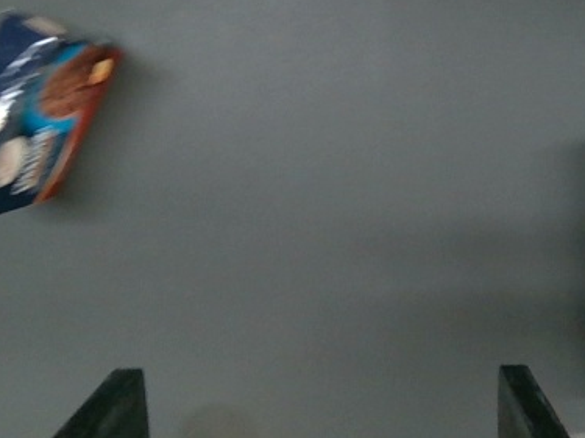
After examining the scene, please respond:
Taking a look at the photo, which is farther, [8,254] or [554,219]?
[8,254]

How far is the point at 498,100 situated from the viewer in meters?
0.516

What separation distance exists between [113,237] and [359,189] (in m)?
0.232

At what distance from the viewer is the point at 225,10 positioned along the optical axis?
0.531 meters

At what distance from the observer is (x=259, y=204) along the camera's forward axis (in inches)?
22.01

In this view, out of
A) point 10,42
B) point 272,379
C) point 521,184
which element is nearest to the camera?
point 10,42

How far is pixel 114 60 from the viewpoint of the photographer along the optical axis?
547 millimetres

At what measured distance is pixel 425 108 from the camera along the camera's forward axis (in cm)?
52.4

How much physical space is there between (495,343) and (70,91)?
1.426ft

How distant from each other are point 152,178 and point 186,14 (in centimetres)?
15.0

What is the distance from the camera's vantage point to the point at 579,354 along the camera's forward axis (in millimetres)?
547

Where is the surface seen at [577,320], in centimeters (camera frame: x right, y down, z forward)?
(26.4, 9.5, 54.1)

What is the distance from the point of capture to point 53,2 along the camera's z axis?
0.546 meters

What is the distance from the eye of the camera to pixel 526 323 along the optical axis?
54.8cm

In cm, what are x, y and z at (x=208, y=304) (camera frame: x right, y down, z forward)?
(-7.7, 7.9, 58.4)

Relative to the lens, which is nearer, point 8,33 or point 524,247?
point 8,33

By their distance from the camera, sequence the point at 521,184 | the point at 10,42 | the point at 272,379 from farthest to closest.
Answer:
the point at 272,379
the point at 521,184
the point at 10,42

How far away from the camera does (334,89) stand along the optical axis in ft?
1.747

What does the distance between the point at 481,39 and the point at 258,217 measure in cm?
25.6

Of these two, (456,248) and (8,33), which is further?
(456,248)

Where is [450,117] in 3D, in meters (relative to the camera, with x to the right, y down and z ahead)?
(0.140, -0.090, 0.523)

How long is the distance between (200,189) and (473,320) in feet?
0.914

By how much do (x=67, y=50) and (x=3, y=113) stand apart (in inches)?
2.71
